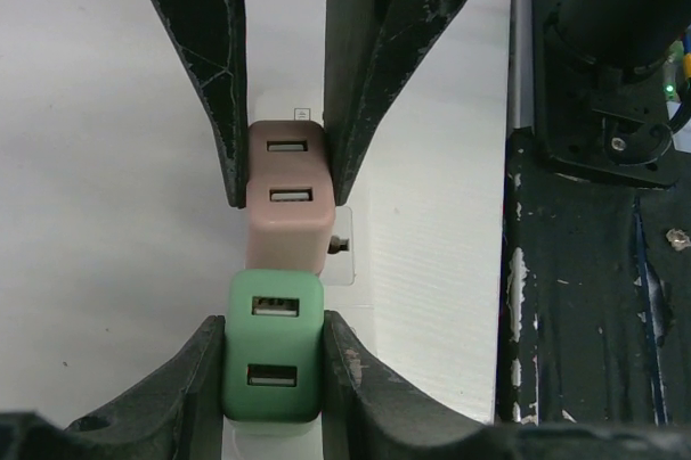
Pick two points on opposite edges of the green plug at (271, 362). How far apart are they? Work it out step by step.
True span ~ 3.9 cm
Edges: (270, 421), (275, 270)
Span in the image = sqrt((275 - 270)**2 + (421 - 270)**2) = 151 px
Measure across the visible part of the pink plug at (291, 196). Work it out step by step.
True span ~ 2.5 cm
Edges: (245, 194), (333, 198)
Span in the image = sqrt((333 - 245)**2 + (198 - 194)**2) = 88 px
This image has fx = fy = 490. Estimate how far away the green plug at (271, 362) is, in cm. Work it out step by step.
Depth = focal length * true span / span in the image = 490 * 3.9 / 151 = 12.7 cm
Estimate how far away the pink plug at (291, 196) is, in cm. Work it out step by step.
Depth = focal length * true span / span in the image = 490 * 2.5 / 88 = 13.9 cm
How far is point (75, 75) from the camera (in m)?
0.27
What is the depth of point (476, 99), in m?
0.28
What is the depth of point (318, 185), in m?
0.14
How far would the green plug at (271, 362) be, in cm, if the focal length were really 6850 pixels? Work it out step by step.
Depth = focal length * true span / span in the image = 6850 * 3.9 / 151 = 176.9 cm
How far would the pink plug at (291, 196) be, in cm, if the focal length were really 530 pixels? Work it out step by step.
Depth = focal length * true span / span in the image = 530 * 2.5 / 88 = 15.1 cm
